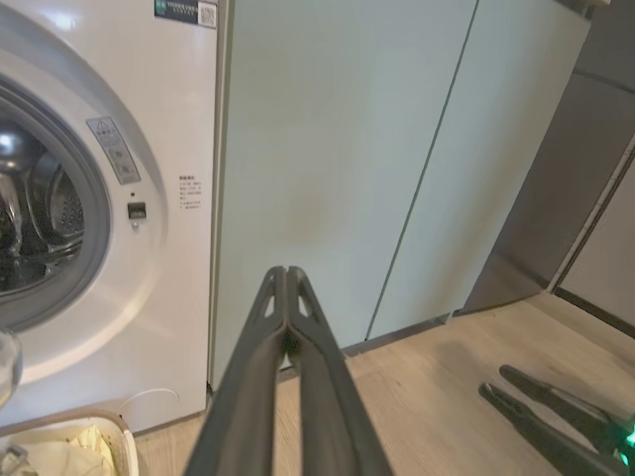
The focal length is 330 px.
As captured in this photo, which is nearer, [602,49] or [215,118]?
[215,118]

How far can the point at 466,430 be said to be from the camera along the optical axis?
79.9cm

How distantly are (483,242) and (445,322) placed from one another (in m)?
0.344

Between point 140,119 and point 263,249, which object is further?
point 263,249

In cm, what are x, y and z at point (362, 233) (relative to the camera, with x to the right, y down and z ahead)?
(8.6, -0.8, 64.7)

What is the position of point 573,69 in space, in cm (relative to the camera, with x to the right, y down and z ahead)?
(59.9, -39.5, 77.5)

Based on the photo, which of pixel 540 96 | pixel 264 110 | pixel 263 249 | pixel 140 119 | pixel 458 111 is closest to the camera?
pixel 140 119

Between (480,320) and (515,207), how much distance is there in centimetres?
46.9

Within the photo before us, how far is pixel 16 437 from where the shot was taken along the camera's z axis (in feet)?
1.407

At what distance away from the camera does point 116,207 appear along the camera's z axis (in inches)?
15.09

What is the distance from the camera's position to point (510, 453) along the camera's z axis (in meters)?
0.767

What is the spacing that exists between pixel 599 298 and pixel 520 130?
1.036 m

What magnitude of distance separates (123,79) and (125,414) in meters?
0.551

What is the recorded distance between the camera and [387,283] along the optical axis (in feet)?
2.598

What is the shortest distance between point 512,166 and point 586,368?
77.4 cm

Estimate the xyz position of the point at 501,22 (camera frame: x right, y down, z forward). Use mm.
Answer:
(320, -375, 568)

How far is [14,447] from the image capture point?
41.6 cm

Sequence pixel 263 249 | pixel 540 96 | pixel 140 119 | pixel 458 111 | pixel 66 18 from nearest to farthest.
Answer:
pixel 66 18, pixel 140 119, pixel 263 249, pixel 458 111, pixel 540 96

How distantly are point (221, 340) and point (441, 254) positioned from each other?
1.915 feet

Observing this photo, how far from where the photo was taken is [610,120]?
3.385ft

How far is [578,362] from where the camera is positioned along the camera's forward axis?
1132mm

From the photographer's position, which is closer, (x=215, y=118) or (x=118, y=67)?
(x=118, y=67)

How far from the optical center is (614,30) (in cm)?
77.9
